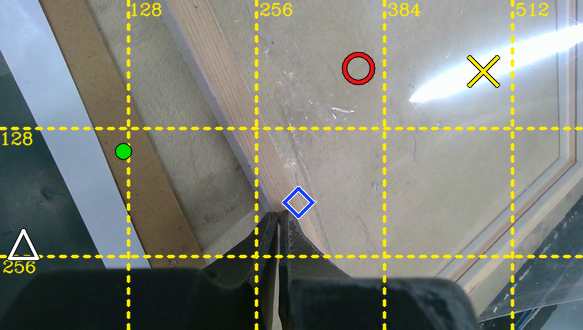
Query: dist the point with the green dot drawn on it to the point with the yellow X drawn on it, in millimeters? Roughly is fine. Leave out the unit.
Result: 256
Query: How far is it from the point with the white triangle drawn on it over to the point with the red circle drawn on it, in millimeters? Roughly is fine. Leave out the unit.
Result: 180
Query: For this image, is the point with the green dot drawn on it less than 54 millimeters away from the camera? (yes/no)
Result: no
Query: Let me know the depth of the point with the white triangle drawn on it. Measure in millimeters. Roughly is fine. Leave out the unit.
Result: 115
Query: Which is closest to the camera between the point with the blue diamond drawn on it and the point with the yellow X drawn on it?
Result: point with the blue diamond drawn on it
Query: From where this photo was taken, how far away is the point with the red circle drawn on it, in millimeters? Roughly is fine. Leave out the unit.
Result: 176
